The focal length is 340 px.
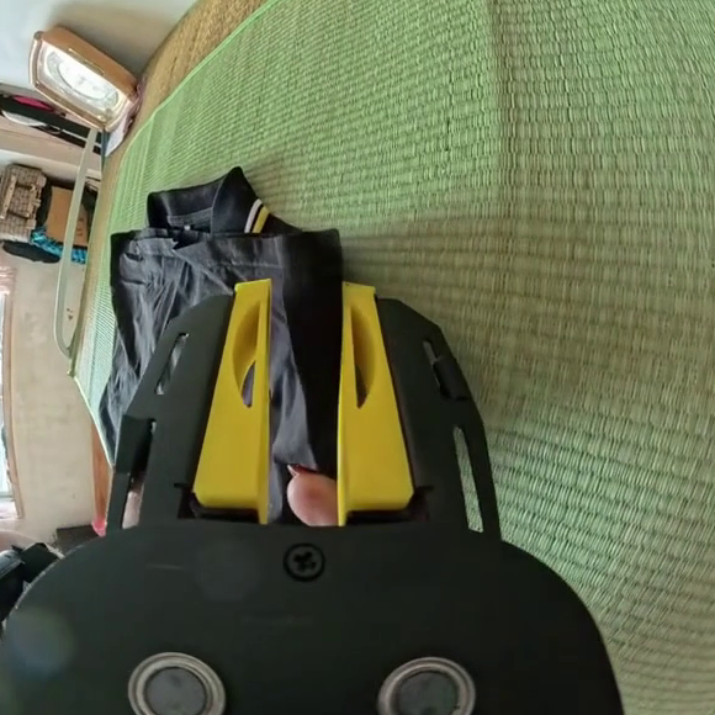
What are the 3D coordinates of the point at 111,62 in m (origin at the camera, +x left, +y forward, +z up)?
(0.692, 0.577, 0.845)

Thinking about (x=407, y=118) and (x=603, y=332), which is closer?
(x=603, y=332)

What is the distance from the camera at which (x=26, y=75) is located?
0.581 m

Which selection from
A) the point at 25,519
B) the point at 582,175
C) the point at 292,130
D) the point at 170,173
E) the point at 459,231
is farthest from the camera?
the point at 25,519

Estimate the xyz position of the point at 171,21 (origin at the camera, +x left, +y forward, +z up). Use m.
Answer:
(0.455, 0.524, 0.872)

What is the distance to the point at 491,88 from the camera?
0.485 feet

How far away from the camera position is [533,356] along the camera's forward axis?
0.505 ft

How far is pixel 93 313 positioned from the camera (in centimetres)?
87.1

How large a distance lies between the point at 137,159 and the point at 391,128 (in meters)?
0.780

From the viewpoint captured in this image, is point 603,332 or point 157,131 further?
point 157,131

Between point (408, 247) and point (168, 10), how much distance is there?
976 millimetres

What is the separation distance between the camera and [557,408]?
0.147m

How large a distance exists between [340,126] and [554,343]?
8.32 inches

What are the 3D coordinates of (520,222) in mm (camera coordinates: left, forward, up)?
(-82, 152, 62)

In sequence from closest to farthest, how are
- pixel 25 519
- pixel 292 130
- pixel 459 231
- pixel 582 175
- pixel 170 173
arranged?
pixel 582 175
pixel 459 231
pixel 292 130
pixel 170 173
pixel 25 519

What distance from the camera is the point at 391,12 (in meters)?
0.183

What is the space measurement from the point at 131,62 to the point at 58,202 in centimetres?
203.4

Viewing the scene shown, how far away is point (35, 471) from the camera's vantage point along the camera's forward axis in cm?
264.7

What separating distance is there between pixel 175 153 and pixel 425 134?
0.487 m

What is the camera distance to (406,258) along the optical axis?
0.639 ft

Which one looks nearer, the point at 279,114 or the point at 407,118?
the point at 407,118

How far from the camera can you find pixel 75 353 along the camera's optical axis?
3.381 ft

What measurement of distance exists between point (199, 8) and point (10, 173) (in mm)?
2417
